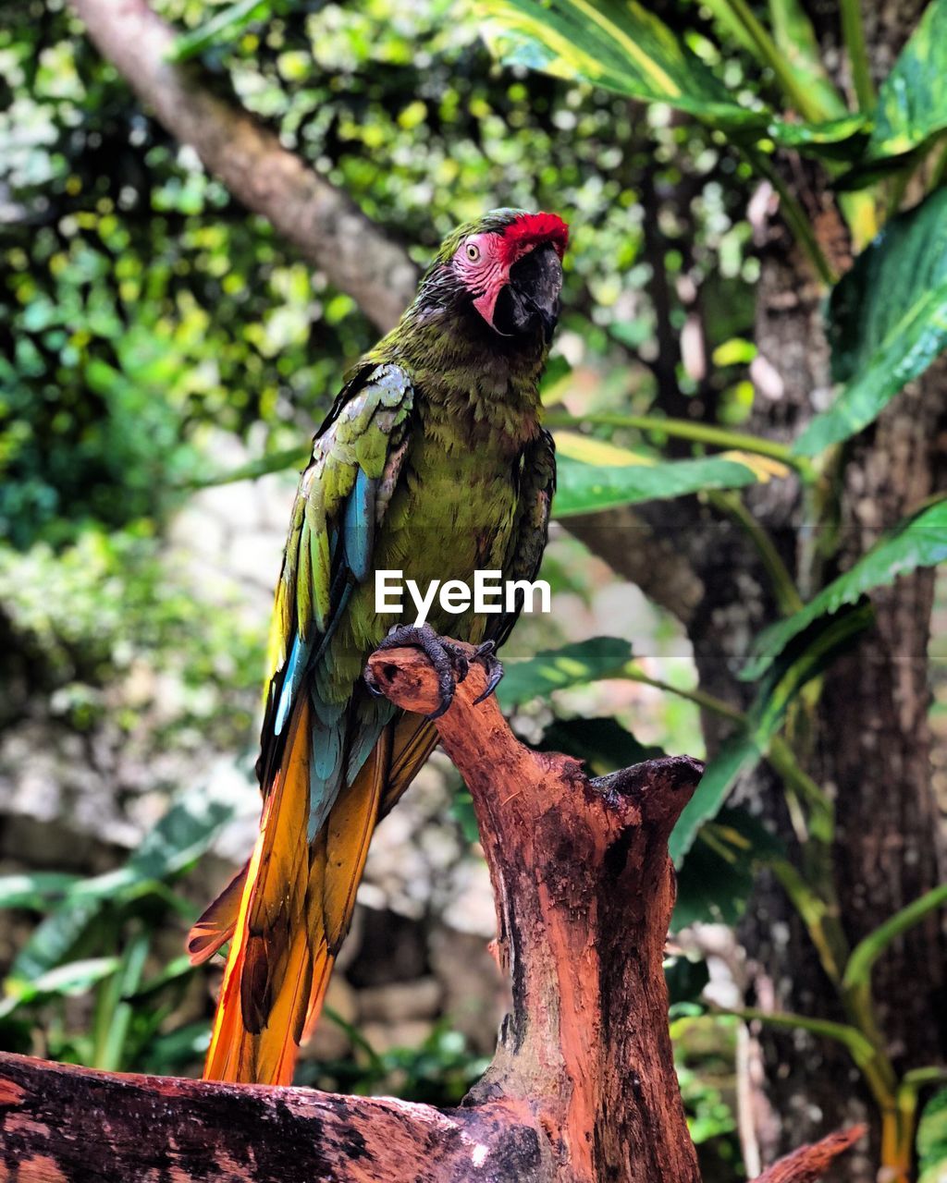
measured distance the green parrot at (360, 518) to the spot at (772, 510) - 0.74 meters
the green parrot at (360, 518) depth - 1.26 meters
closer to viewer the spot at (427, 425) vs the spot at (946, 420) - The spot at (427, 425)
